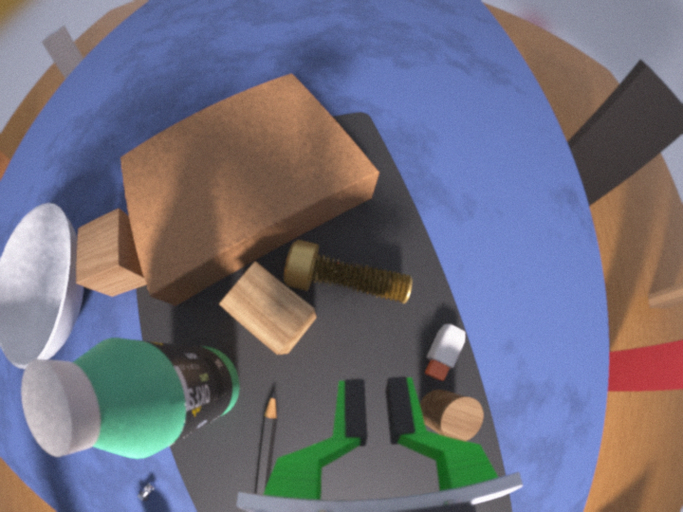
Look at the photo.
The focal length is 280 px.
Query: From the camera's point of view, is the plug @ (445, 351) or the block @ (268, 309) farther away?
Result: plug
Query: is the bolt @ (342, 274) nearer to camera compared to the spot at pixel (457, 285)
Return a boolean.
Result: true
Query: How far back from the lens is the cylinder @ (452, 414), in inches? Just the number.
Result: 5.3
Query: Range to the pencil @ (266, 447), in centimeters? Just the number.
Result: 14.9
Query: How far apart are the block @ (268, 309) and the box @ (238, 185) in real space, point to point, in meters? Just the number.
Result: 0.088
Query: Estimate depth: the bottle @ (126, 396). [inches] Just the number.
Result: 2.6
